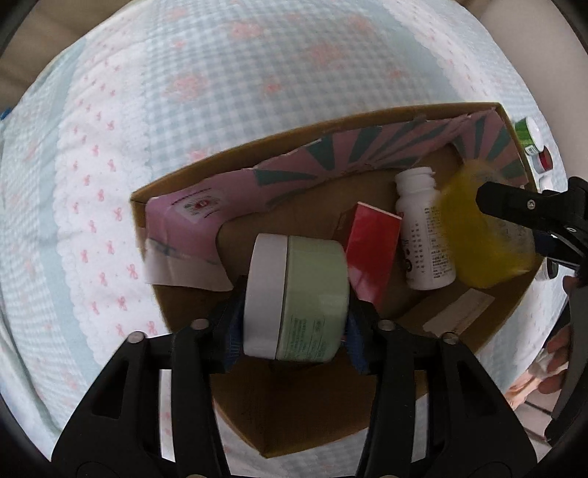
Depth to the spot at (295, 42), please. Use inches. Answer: approximately 8.5in
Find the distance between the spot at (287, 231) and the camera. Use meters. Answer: approximately 0.195m
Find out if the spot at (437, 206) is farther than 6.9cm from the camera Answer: yes
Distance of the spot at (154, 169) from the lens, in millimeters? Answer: approximately 192mm
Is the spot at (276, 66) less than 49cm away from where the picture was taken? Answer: yes
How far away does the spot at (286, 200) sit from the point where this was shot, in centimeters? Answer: approximately 19.4cm
